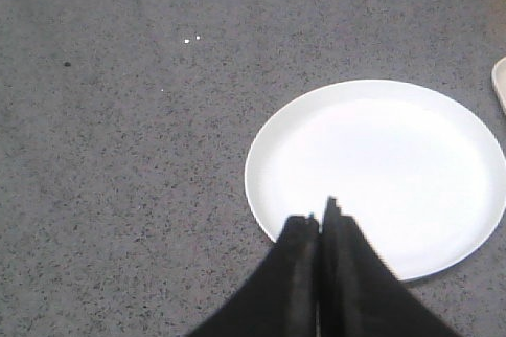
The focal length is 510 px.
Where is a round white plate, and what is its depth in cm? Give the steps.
Position in the image: (409, 162)
Edges: (257, 135), (503, 211)
Span in the image = sqrt((503 - 257)**2 + (211 - 135)**2) = 257 px
Actual span ~ 18.5 cm
Distance from the camera = focal length * actual span / span in the image = 510 * 18.5 / 257 = 36.7 cm
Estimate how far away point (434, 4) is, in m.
0.543
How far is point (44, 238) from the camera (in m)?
0.366
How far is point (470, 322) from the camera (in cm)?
30.2
